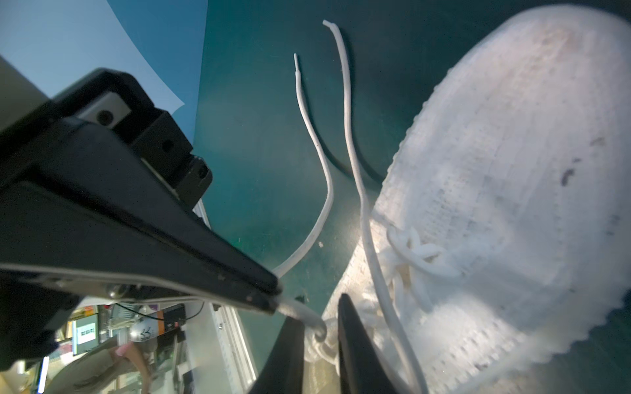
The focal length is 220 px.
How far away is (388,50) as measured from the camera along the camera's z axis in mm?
149

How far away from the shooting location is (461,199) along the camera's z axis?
3.56 inches

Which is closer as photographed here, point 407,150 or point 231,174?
point 407,150

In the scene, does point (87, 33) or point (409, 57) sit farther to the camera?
point (87, 33)

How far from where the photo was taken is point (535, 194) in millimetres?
75

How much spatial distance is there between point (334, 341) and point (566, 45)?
0.367 feet

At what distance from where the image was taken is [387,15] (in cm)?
14.9

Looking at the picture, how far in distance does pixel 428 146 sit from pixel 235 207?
0.339m

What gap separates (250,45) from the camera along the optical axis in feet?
1.008

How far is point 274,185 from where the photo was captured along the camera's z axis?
0.892ft

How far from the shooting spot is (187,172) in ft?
0.380

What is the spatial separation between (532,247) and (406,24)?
13.1 cm

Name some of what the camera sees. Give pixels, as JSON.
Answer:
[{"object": "lace", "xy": [297, 311]}]

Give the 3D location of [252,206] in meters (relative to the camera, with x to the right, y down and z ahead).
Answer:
(-0.096, 0.036, 0.322)

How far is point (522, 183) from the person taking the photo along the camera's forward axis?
0.254 ft

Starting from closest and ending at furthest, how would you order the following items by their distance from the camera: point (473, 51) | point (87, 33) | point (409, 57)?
1. point (473, 51)
2. point (409, 57)
3. point (87, 33)

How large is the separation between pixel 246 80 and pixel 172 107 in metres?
0.372

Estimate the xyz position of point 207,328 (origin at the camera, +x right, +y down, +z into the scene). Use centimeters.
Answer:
(-27.4, 34.0, 54.3)
